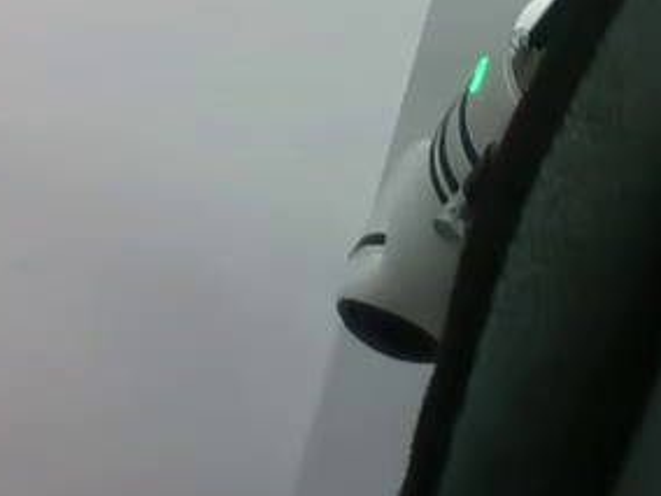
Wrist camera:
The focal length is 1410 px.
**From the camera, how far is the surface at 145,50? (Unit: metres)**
~0.741 m

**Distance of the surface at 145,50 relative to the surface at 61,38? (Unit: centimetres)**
~4.1 cm

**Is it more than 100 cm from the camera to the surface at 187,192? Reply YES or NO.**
NO

